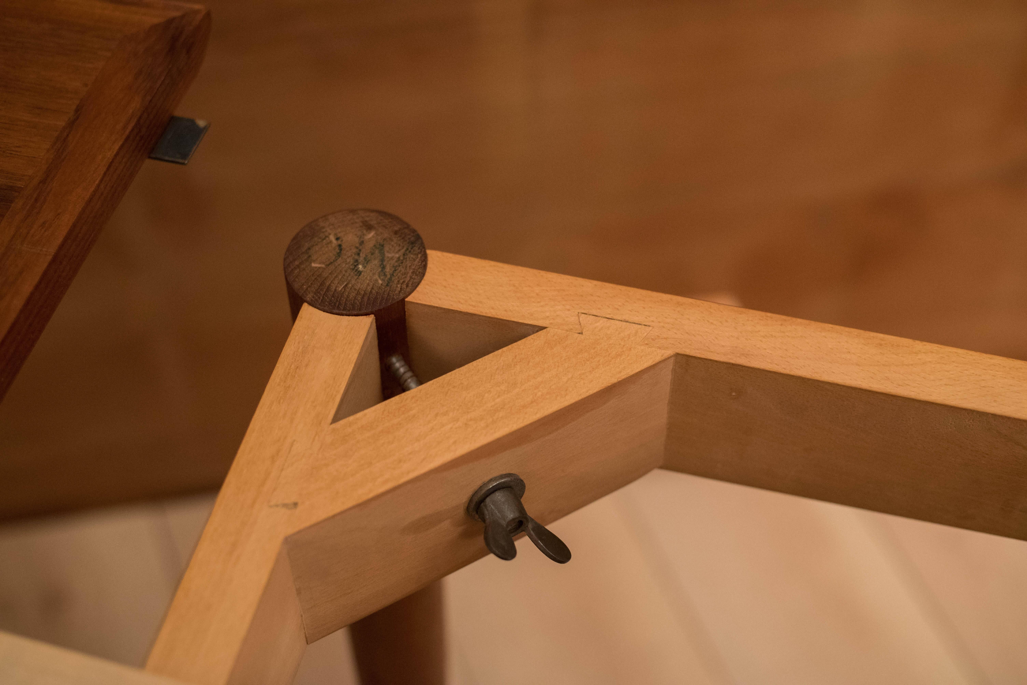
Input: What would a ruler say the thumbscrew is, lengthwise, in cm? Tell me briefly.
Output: I make the thumbscrew about 3.0 centimeters.
